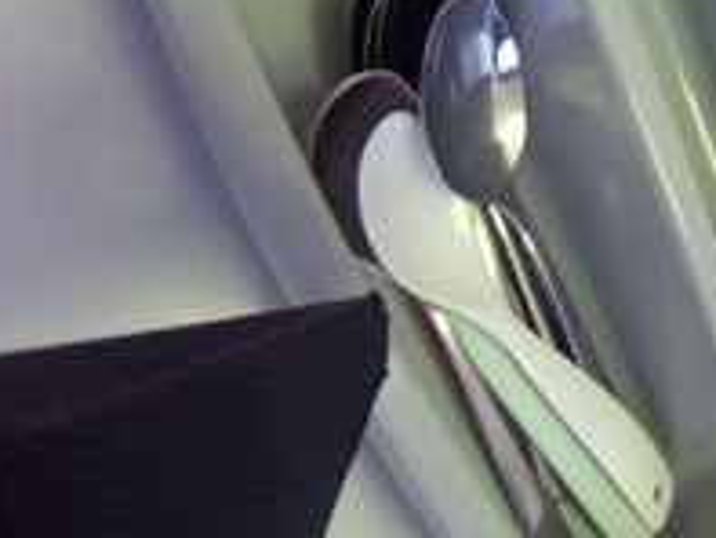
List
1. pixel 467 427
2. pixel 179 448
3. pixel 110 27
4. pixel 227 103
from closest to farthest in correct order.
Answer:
pixel 179 448 < pixel 227 103 < pixel 110 27 < pixel 467 427

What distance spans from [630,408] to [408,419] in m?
0.075

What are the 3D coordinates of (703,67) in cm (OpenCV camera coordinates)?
(8.0, -4.7, 17.7)

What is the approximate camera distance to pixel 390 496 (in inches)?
7.00

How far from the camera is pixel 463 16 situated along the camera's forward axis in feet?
0.457

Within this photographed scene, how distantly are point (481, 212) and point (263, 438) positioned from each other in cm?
8.5

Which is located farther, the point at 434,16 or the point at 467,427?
the point at 467,427

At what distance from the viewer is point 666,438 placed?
0.192m

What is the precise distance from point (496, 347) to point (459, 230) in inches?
1.18

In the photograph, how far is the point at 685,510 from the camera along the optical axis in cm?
19.4

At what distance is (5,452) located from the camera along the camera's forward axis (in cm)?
5.2

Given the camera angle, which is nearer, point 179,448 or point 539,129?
point 179,448

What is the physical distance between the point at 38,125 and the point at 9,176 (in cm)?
1.1

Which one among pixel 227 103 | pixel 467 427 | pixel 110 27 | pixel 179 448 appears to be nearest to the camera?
pixel 179 448

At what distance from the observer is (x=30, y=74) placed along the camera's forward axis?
0.461ft

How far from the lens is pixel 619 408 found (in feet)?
0.611

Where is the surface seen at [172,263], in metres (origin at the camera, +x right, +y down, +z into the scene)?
(-0.035, 0.000, 0.155)

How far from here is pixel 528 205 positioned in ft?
0.571

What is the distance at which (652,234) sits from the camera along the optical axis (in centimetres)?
15.6

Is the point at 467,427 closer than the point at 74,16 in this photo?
No

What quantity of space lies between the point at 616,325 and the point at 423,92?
0.074m

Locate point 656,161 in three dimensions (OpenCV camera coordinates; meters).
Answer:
(0.055, -0.020, 0.146)
